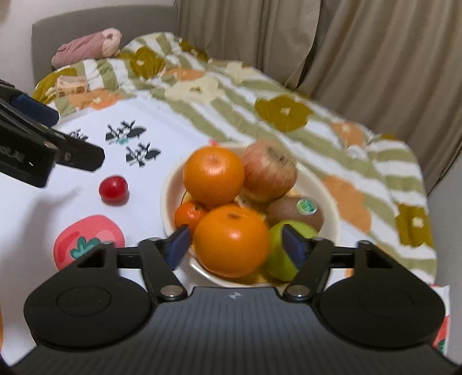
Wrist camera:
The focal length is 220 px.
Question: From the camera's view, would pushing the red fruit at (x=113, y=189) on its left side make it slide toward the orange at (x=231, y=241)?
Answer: yes

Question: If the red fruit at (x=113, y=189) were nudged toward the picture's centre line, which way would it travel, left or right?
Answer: right

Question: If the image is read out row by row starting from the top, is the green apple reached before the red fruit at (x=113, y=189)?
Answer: no

